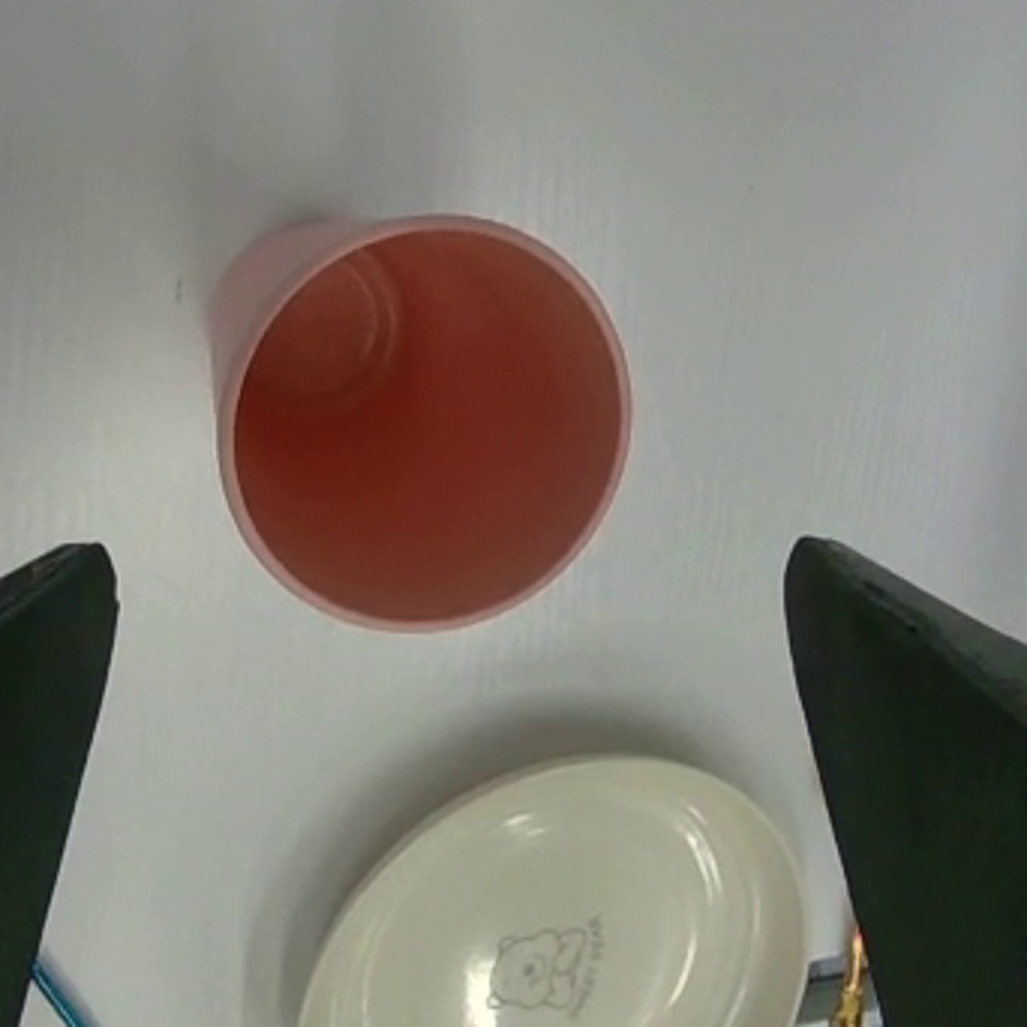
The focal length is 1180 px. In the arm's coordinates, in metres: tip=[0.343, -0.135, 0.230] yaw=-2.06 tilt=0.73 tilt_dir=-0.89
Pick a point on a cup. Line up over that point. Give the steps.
Cup: at (418, 367)
Where the gripper would land: (227, 349)
Error right in the picture: about 0.057 m
Error up in the picture: about -0.008 m
Picture right, in the arm's axes = (cos(yaw), sin(yaw)) = (cos(-2.06), sin(-2.06)) = (-0.470, -0.883)
Picture up, in the arm's axes = (-sin(yaw), cos(yaw)) = (0.883, -0.470)
Move = error right * picture right + error up * picture up = 0.057 * (-0.470, -0.883) + (-0.008) * (0.883, -0.470) = (-0.034, -0.047) m
New position = tip + move = (0.343, -0.135) + (-0.034, -0.047) = (0.309, -0.182) m
Length of the move = sqrt((-0.034)^2 + (-0.047)^2) = 0.058 m
Lined up already (within 0.02 m)? 0.058 >= 0.02, so no
